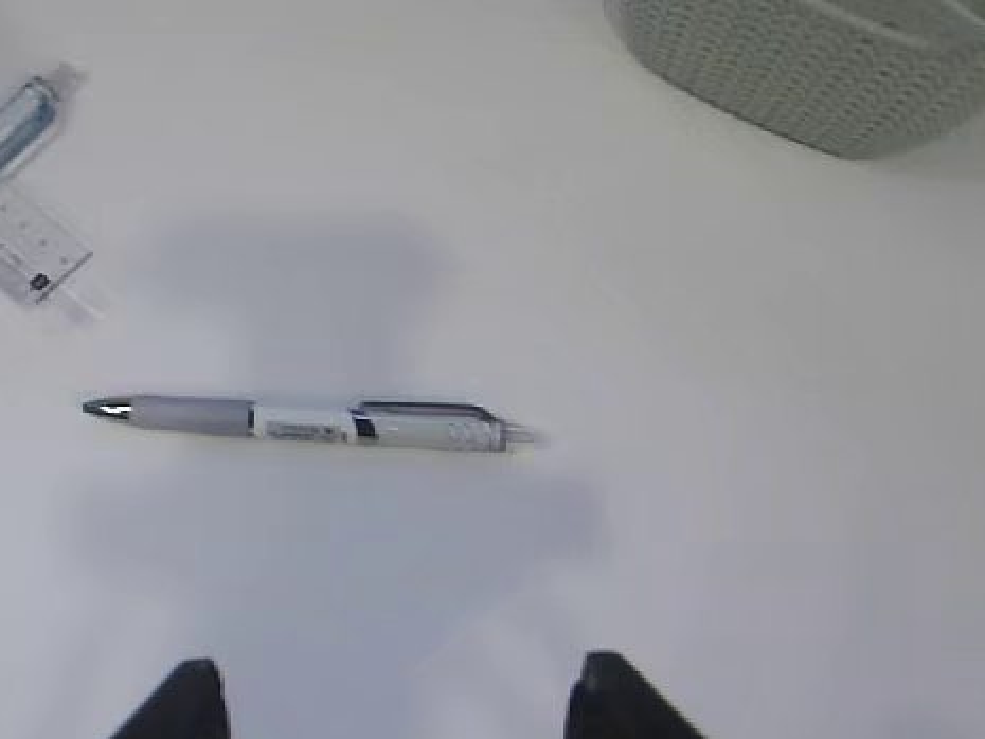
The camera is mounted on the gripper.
In image coordinates where y increases downward, which object has the bigger y value: the grey pen near (401, 424) or the ruler near (5, 233)?
[A] the ruler
[B] the grey pen
Answer:
B
Cropping steadily from the right border, which object starts losing pixels first: the grey pen near (401, 424) or the ruler near (5, 233)?
[A] the ruler
[B] the grey pen
Answer:
B
If this image were shown on a transparent display and viewed from its back, is the ruler near (5, 233) to the right or left of the grey pen near (401, 424)?
[A] right
[B] left
Answer:
A
